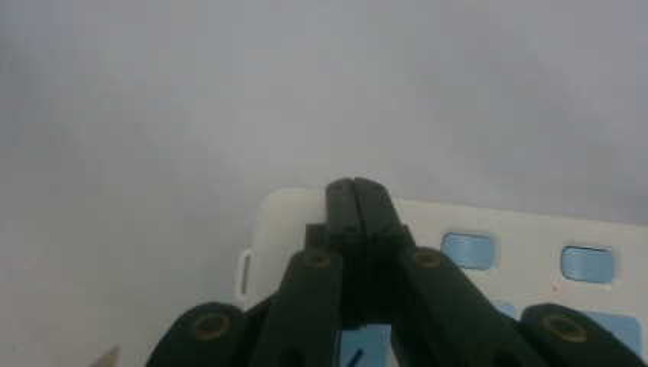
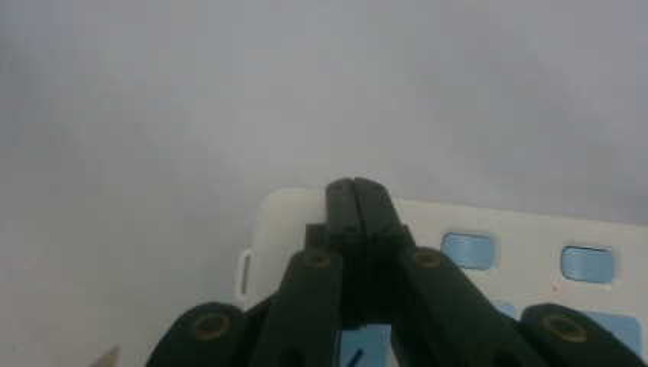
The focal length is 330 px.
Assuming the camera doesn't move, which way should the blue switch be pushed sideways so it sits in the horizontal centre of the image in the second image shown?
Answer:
left
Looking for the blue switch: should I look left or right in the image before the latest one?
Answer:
right
